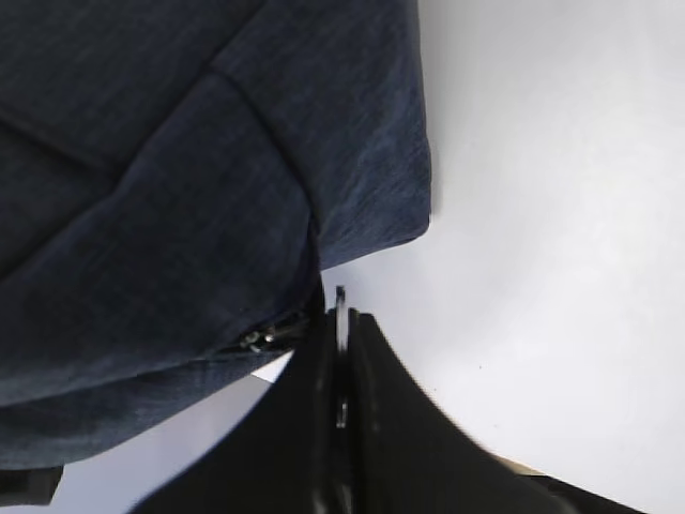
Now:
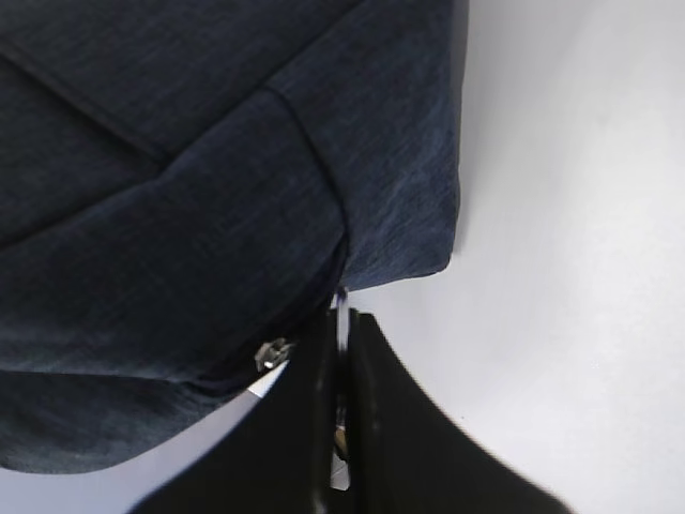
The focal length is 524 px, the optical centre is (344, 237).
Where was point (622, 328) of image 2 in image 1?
[622, 257]
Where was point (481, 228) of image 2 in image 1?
[458, 179]
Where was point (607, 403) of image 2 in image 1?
[621, 339]
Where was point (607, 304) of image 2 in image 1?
[602, 235]
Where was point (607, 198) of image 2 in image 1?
[580, 120]
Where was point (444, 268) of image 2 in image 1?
[425, 231]
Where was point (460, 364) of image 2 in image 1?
[466, 326]
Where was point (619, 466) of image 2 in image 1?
[645, 402]
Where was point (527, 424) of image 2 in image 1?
[544, 375]
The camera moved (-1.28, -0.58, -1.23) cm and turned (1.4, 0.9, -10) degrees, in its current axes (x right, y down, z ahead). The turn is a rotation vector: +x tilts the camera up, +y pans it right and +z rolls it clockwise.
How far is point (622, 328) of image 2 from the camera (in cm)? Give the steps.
Same point in image 1: (622, 257)
Lens distortion: small
With the camera's turn undone = (622, 257) rotated by (-1.4, -0.9, 10) degrees = (603, 317)
Shift in x = 603 − 622 = -19 px
Pixels from centre = 603 − 344 = 259 px
Depth = (focal length × move right − pixels from centre × move ahead) ÷ shift = (524 × (-1.28) − 259 × (-1.23)) ÷ (-19) = (-670.72 − (-318.57)) ÷ (-19) = -352.15 ÷ (-19) = 18.5 cm
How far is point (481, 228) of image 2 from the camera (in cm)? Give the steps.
Same point in image 1: (458, 179)
Lens distortion: small
With the camera's turn undone = (458, 179) rotated by (-1.4, -0.9, 10) degrees = (456, 212)
Shift in x = 456 − 481 = -25 px
Pixels from centre = 456 − 344 = 112 px
Depth = (focal length × move right − pixels from centre × move ahead) ÷ shift = (524 × (-1.28) − 112 × (-1.23)) ÷ (-25) = (-670.72 − (-137.76)) ÷ (-25) = -532.96 ÷ (-25) = 21.3 cm
